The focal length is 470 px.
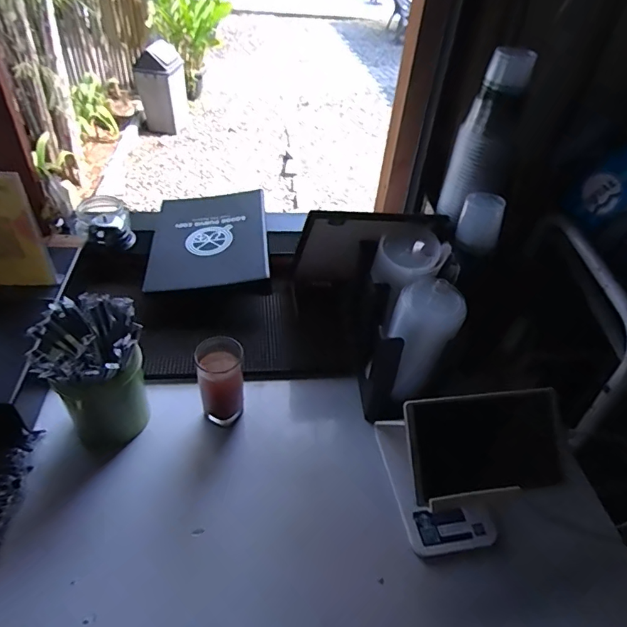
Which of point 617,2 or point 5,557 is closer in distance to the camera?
point 5,557

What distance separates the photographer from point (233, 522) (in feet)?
2.075

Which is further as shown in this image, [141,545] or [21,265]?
[21,265]

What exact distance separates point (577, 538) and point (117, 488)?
1.979 ft

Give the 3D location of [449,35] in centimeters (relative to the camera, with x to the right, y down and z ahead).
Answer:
(20.8, -42.5, 70.5)

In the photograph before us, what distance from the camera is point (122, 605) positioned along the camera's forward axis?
55.4 centimetres

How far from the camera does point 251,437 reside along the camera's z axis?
72.1 cm

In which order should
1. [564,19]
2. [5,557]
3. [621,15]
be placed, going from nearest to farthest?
[5,557] → [564,19] → [621,15]

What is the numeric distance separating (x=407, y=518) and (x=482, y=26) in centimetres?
72.2

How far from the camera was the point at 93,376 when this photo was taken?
1.824 feet

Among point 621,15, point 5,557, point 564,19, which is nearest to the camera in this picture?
point 5,557

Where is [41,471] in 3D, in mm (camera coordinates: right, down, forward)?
(-393, 227, 670)

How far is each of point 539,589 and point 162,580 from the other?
1.527 ft

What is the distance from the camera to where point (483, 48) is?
71.1cm

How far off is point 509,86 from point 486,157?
0.101m

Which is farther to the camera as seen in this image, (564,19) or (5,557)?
(564,19)

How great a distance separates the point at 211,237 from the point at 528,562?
75.9cm

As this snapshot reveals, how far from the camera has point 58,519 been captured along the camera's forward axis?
0.602 meters

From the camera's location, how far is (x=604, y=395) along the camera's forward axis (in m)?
0.686

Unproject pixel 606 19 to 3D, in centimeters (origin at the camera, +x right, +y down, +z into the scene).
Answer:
(43.6, -43.9, 69.2)

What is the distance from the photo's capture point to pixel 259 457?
2.293ft

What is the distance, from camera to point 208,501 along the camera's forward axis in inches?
25.31

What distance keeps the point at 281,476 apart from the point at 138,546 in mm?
205
